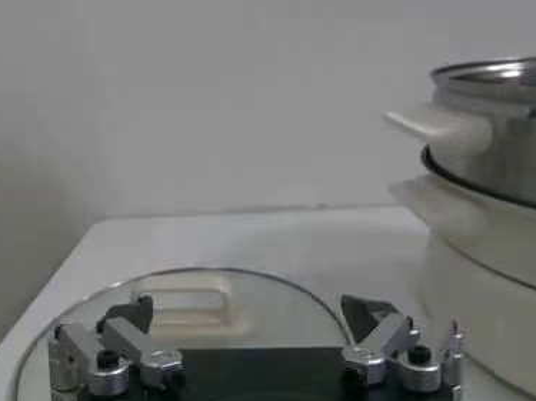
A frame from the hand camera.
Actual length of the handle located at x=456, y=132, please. Maybe 8.3 centimetres.
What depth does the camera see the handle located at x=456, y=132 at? Looks like 31.3 centimetres.
